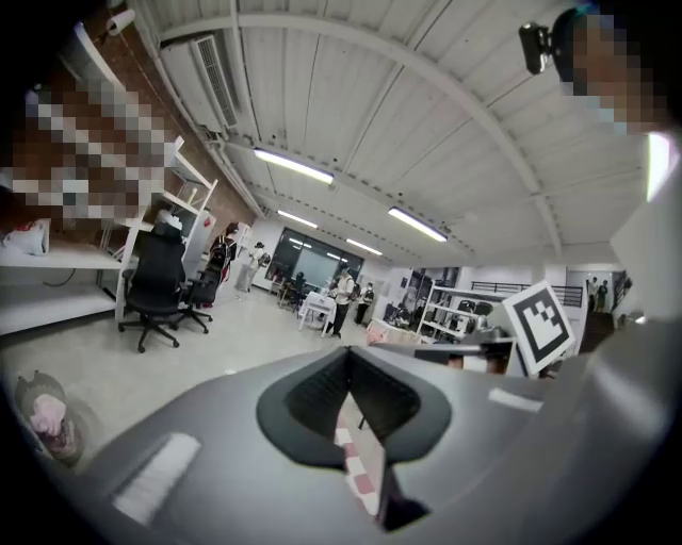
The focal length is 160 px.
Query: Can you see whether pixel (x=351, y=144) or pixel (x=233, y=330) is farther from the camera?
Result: pixel (x=233, y=330)
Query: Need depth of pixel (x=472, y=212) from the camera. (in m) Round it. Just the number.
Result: 2.0
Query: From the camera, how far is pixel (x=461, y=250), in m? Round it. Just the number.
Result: 3.0
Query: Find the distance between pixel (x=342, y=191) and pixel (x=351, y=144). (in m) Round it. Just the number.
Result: 1.2
